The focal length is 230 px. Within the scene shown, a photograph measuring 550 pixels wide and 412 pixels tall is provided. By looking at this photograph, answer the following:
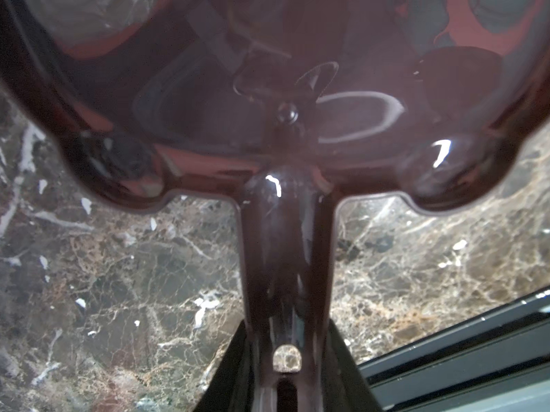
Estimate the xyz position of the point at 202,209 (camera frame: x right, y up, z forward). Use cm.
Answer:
(-3.5, -0.1, 11.5)

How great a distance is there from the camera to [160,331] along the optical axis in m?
0.154

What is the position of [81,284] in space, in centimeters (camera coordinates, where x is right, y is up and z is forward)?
(-11.7, -4.4, 14.8)

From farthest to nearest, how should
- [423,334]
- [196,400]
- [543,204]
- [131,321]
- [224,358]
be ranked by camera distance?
1. [196,400]
2. [131,321]
3. [423,334]
4. [543,204]
5. [224,358]

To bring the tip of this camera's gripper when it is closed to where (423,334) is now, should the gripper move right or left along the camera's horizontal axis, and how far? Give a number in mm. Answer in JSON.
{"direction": "right", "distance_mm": 77}

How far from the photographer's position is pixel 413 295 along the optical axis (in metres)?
0.115

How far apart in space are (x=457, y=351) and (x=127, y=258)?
191 mm

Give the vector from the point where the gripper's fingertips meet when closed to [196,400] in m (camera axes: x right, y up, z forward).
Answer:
(-0.062, -0.086, 0.083)

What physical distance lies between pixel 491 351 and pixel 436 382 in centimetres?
3.6

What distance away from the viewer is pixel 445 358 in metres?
0.130

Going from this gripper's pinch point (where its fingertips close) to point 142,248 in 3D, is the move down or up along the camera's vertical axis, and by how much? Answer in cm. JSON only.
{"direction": "up", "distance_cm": 2.7}

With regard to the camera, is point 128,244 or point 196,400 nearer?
point 128,244

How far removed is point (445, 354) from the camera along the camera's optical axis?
5.07 inches

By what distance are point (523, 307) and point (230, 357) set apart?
0.142m

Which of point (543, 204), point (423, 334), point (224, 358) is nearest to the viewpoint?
point (224, 358)

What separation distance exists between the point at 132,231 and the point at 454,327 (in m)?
0.178

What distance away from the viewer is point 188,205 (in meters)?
0.115

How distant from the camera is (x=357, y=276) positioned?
11.6 cm

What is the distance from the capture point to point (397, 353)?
0.133 meters

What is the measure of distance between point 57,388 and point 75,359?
4.6 cm

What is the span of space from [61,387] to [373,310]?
0.250 metres

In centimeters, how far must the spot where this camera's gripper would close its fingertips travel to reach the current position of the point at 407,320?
7.2

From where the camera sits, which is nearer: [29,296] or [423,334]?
[423,334]

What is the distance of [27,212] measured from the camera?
0.433 ft

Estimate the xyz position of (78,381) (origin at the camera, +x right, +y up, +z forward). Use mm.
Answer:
(-152, -128, 192)

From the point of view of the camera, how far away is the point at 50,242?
13.8cm
